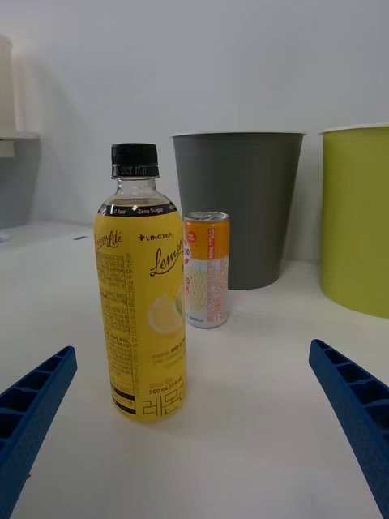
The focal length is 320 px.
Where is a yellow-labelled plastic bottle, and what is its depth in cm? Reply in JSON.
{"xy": [146, 292], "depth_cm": 21.2}
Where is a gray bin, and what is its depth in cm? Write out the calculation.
Position in the image: (238, 203)
Edges: (238, 132), (238, 289)
Span in pixels = 289 - 132 = 157 px
Physical span ~ 22.8 cm
Depth = focal length * physical span / span in pixels = 320 * 22.8 / 157 = 46.5 cm
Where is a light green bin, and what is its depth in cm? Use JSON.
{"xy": [358, 220], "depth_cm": 38.9}
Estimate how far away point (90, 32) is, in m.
0.745
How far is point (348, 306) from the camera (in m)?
0.433
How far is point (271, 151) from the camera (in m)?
0.419
